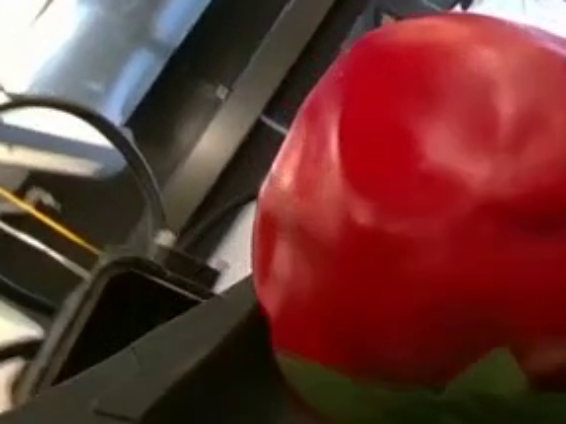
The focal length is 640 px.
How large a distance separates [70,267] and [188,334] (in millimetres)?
3557

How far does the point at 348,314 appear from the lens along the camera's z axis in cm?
8.1

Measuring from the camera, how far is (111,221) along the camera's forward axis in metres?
3.48

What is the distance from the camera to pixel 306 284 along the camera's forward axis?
8.5cm

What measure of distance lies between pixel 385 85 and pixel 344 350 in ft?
0.11

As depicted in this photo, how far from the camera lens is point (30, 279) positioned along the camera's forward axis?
358.3 cm

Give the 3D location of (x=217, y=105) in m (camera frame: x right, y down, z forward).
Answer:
(-0.315, -0.547, 3.388)

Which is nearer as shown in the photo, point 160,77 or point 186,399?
point 186,399

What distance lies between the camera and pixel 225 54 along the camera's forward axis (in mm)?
3360

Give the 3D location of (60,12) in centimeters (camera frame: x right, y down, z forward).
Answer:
(-77.4, -71.4, 246.0)

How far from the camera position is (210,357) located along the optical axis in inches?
2.99

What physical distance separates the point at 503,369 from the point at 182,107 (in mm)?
3435

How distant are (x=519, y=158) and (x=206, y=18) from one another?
3461 millimetres

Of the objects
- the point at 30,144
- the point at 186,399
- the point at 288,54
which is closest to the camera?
the point at 186,399

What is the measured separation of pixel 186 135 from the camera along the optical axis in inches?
135.15

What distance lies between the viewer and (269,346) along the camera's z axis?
0.305 feet

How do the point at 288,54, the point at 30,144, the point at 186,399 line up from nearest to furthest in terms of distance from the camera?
the point at 186,399
the point at 30,144
the point at 288,54

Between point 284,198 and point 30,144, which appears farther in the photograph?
point 30,144

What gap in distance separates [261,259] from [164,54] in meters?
3.18

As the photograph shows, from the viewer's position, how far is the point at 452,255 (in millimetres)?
75

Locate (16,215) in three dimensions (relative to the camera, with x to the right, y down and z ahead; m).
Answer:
(-1.274, 0.012, 3.496)

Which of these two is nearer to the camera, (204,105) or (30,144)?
(30,144)
